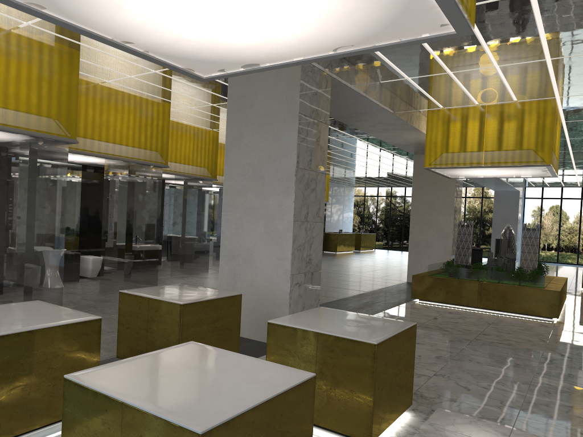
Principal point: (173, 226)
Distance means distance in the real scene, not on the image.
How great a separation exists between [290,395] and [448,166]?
13327 mm

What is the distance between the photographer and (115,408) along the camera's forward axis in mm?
3224

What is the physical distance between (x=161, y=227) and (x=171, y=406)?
63.1 feet

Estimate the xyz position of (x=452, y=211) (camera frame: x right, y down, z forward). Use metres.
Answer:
(11.20, -0.56, 19.47)

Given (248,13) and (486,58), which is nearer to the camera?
(248,13)

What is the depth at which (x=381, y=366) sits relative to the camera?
17.0 ft

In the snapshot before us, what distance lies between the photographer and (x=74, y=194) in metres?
15.7

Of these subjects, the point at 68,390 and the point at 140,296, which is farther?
the point at 140,296

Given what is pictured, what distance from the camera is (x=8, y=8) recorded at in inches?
340

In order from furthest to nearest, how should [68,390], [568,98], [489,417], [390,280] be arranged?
[390,280]
[568,98]
[489,417]
[68,390]

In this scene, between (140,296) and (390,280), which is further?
(390,280)

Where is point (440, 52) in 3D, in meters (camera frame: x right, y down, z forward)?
(5.39, -3.49, 9.79)

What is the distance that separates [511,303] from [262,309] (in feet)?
28.9

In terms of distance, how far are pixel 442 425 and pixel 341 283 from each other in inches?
537

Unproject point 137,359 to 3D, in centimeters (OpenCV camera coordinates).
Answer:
(-30, 112, 405)

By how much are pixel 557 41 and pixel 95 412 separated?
1054 centimetres

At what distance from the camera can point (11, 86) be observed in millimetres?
9595

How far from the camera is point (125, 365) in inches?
153

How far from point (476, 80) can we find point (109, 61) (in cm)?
869

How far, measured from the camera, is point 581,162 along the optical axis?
2389 cm

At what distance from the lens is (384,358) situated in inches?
207

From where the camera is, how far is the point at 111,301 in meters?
12.8

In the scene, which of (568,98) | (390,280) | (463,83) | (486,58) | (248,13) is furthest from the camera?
(390,280)
